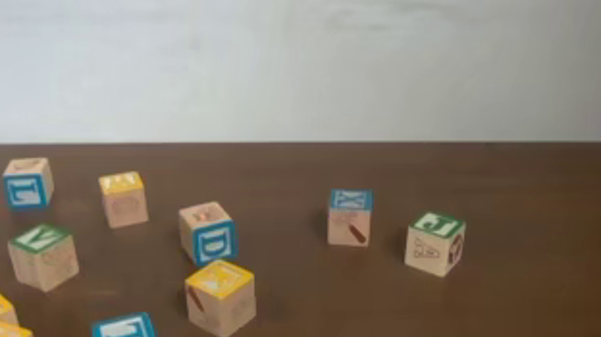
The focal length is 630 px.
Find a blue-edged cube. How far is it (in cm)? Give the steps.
Location: (27, 172)
Edge pixels: (27, 158), (27, 208)
Span in pixels = 208 − 158 = 50 px
Physical span ≈ 4.1 cm
Depth = focal length × physical span / span in pixels = 630 × 4.1 / 50 = 51.7 cm
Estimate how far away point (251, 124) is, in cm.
62.2
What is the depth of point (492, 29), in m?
0.576
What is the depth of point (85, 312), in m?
0.391
